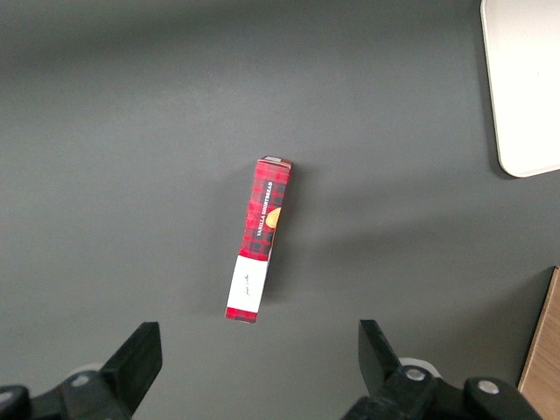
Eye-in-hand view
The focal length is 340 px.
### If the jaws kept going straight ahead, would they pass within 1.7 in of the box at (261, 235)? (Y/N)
Y

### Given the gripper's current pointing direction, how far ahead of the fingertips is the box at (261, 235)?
Roughly 253 mm.

